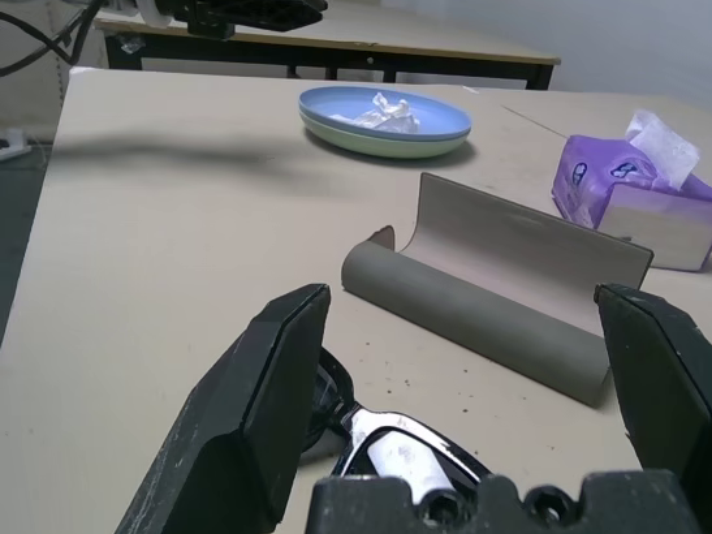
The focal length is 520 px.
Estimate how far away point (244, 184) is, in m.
0.398
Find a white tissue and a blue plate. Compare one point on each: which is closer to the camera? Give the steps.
White tissue: at (674, 155), depth ≈ 36.5 cm
Blue plate: at (342, 97), depth ≈ 61.1 cm
Comparison: 36.5 < 61.1
Answer: white tissue
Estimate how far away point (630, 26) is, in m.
1.778
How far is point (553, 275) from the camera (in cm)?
32.1
